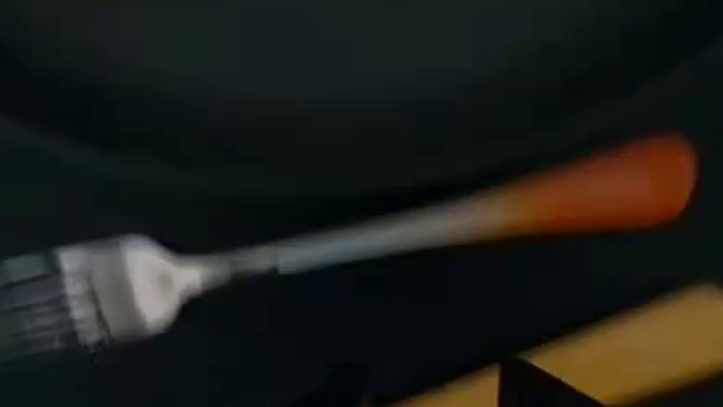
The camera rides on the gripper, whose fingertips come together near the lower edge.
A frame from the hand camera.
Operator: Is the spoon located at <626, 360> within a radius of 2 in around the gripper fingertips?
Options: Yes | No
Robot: No
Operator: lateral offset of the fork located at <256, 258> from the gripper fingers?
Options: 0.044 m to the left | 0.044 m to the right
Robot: 0.044 m to the left
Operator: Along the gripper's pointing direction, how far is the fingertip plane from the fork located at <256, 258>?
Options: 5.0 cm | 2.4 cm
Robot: 5.0 cm
